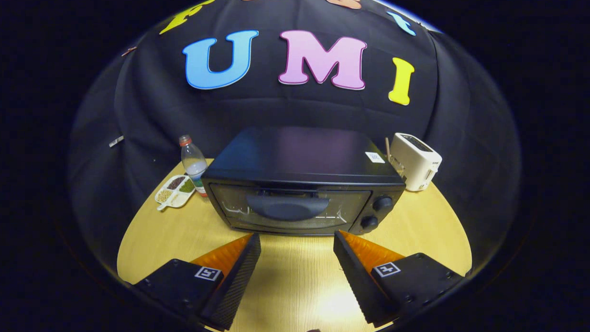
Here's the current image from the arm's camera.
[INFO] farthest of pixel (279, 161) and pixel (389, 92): Pixel (389, 92)
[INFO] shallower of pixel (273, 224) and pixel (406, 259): Pixel (406, 259)
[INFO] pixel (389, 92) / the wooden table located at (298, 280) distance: 88.9 cm
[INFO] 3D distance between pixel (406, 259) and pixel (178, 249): 40.9 cm
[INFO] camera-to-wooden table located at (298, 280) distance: 21.0 cm
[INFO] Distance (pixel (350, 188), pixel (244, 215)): 18.1 cm
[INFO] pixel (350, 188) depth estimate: 19.7 cm
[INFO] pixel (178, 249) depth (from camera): 23.2 cm
